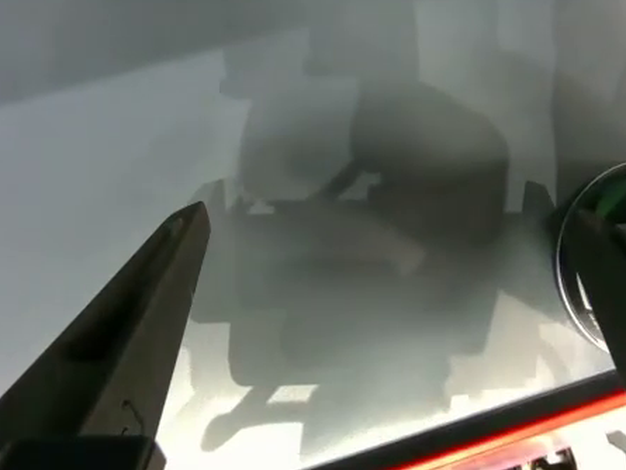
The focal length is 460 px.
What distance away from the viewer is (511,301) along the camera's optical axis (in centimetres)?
14.5

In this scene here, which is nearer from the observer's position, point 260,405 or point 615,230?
point 615,230

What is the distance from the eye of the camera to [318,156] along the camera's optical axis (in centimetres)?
15.2

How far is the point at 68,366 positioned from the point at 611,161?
0.164 metres

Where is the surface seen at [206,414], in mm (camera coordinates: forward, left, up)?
(148, 33, -57)

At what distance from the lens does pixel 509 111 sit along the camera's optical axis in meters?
0.149

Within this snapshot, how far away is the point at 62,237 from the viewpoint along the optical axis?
154 mm

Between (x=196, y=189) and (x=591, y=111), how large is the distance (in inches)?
5.31

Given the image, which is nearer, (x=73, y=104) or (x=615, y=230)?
(x=615, y=230)

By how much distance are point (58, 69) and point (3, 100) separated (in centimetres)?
2.0

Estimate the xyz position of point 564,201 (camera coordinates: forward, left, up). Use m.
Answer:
(0.147, -0.085, 0.011)

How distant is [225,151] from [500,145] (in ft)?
0.298

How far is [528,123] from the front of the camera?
14.9 centimetres

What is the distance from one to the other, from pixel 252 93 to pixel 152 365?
93 millimetres

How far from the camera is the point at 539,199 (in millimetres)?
147

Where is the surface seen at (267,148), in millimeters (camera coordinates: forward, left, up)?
(153, 14, 28)

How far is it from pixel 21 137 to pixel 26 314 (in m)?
0.057

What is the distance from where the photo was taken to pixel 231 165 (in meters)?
0.153

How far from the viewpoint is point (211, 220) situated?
5.99 inches

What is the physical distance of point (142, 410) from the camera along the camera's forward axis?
0.309 feet

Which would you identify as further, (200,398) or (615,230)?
(200,398)
